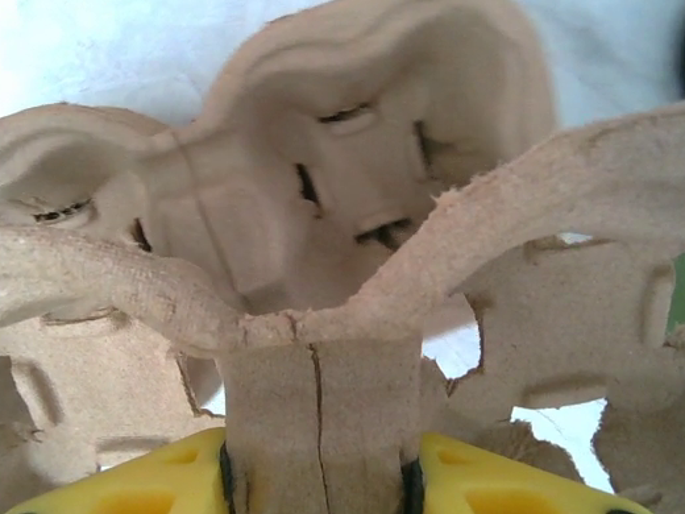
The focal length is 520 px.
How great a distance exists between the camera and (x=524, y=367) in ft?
0.363

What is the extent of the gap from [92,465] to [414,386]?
8.8 cm

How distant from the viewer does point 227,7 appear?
213mm

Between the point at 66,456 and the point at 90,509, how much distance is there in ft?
0.215

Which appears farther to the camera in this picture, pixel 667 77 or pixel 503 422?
pixel 667 77

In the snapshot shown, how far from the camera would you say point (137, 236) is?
0.605 ft

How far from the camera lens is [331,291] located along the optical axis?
18.1 cm

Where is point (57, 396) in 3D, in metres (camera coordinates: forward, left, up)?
(0.109, 0.062, -0.030)

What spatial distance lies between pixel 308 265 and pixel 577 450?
0.219 meters

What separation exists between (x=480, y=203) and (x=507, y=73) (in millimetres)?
100

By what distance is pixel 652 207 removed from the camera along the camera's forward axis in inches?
2.89

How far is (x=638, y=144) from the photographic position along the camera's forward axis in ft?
0.215

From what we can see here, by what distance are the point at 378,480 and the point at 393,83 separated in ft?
0.443

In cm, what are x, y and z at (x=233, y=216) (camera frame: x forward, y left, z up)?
(14.9, 3.2, 1.2)

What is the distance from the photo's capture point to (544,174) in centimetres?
6.7

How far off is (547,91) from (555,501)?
0.402 ft

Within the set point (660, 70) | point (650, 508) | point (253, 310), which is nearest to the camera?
point (650, 508)

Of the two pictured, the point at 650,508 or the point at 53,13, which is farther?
the point at 53,13

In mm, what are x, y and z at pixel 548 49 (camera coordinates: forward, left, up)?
(238, -92, 93)

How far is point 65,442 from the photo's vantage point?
4.58 inches

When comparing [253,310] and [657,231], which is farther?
[253,310]

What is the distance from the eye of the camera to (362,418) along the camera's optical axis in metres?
0.074

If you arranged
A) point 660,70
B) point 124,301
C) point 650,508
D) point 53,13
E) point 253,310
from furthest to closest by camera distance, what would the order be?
point 660,70 → point 53,13 → point 253,310 → point 650,508 → point 124,301
